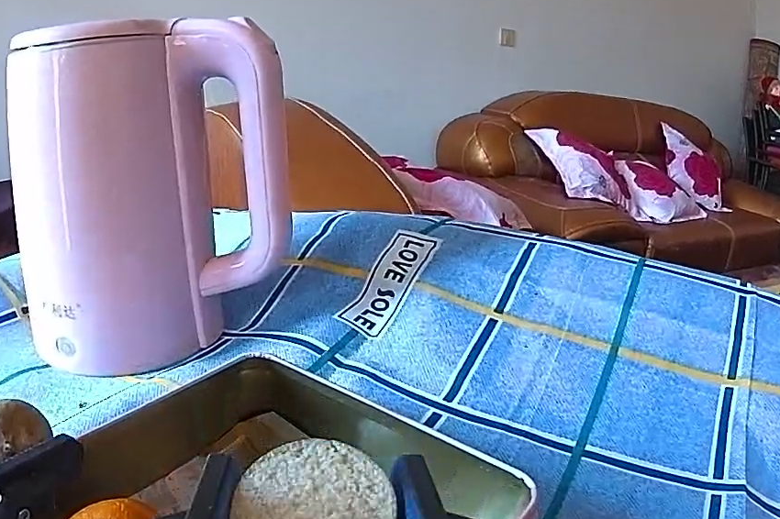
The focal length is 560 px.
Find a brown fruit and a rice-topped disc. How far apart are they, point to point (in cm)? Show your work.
Brown fruit: pixel (5, 427), depth ≈ 15.3 cm
Rice-topped disc: pixel (316, 505), depth ≈ 10.2 cm
Difference across the image ≈ 9.5 cm
Depth difference = 15.3 − 10.2 = 5.1 cm
Straight-line distance = √(difference across the image² + depth difference²) = √(9.5² + 5.1²) = 10.8 cm
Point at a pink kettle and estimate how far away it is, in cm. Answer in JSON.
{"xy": [107, 125], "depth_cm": 28.8}
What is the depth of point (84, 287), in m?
0.318
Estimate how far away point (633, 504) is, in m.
0.220
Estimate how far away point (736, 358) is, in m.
0.265
